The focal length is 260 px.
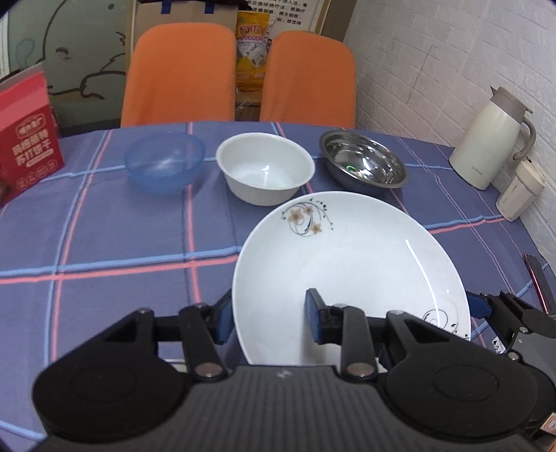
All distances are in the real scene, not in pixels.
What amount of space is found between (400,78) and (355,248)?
3.044 ft

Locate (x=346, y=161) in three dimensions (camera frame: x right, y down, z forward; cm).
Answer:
(9.2, -10.7, 38.4)

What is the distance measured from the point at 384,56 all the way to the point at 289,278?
3.563 feet

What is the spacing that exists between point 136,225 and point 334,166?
0.805 ft

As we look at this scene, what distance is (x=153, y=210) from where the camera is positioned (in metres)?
0.260

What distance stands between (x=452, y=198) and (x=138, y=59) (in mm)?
914

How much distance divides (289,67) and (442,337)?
894 mm

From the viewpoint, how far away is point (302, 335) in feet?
0.459

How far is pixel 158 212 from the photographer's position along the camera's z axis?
0.261 meters

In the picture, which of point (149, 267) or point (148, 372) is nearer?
point (148, 372)

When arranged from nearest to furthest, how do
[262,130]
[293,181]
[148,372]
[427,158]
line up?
[148,372] < [293,181] < [262,130] < [427,158]

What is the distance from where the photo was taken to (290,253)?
6.40 inches

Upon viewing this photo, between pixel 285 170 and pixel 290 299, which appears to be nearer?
pixel 290 299

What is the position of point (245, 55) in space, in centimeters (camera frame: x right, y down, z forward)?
(-18.2, -76.6, 92.6)

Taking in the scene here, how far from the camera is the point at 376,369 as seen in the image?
0.061 m

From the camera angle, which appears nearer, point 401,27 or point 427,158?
point 427,158

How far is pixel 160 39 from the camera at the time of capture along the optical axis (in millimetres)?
550

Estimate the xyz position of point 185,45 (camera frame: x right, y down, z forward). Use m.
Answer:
(-0.307, -0.558, 0.583)

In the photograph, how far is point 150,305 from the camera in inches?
7.67

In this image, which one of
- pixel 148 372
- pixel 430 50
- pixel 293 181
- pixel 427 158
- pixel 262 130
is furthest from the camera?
pixel 430 50

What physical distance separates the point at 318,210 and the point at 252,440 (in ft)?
0.509

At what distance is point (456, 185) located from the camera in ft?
1.542

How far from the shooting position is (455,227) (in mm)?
368
